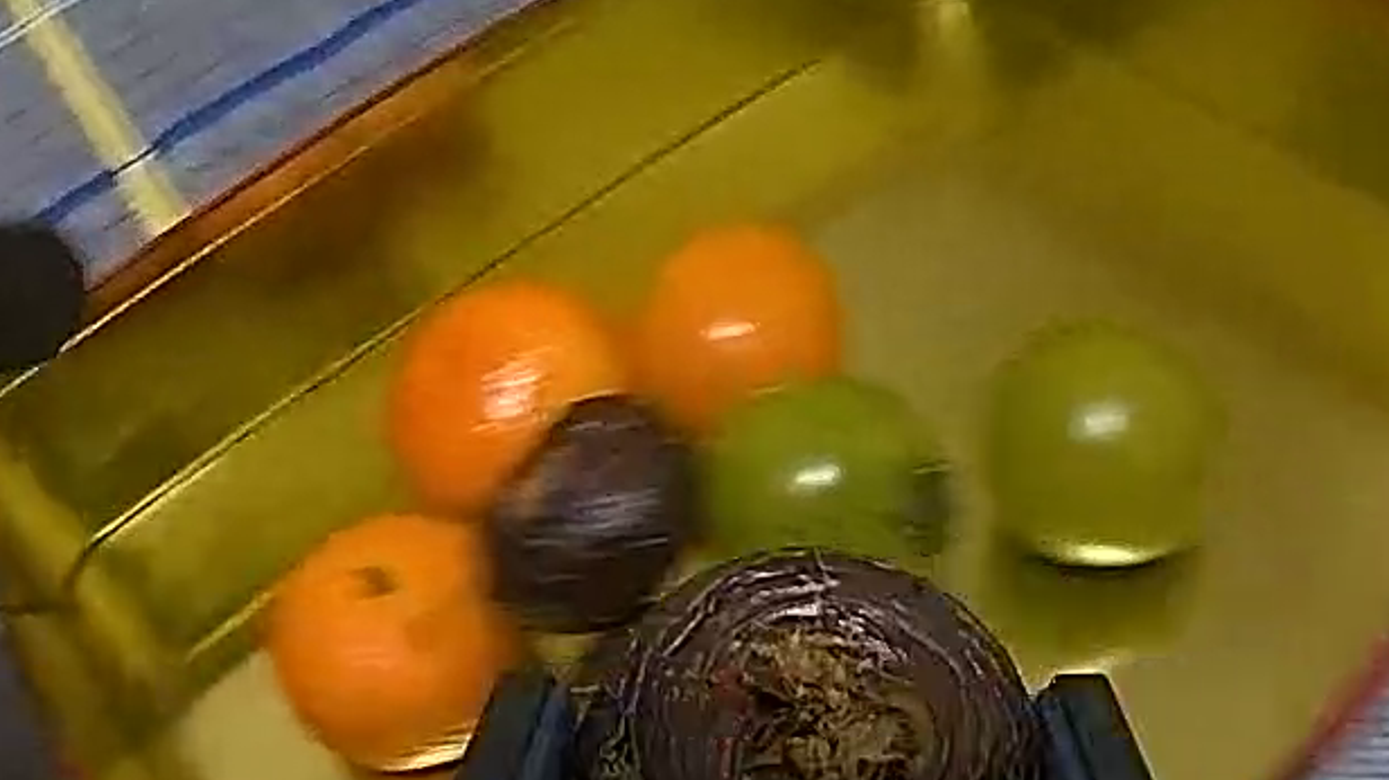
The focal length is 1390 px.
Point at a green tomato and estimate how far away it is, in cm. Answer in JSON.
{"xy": [1099, 418], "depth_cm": 19.0}
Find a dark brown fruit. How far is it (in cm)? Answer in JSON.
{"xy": [810, 763], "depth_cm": 10.1}
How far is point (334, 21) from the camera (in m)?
0.34
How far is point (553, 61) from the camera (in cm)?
24.7
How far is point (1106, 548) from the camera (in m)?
0.19
